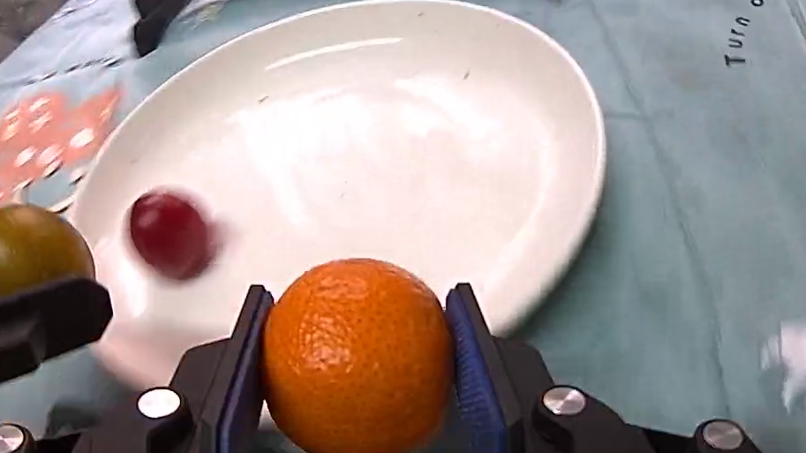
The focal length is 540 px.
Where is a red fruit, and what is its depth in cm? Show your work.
Pixel: (172, 237)
Edge pixels: (145, 193), (195, 275)
Span in the image = √((195 − 145)² + (275 − 193)²) = 96 px
Physical span ≈ 4.1 cm
Depth = focal length × physical span ÷ span in the image = 540 × 4.1 ÷ 96 = 23.1 cm
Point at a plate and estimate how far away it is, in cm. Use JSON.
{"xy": [437, 138], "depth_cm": 25.9}
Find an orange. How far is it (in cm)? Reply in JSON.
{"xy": [358, 352], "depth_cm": 9.2}
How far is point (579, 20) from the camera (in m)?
0.30
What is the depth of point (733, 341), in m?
0.14
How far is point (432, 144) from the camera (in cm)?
25.7
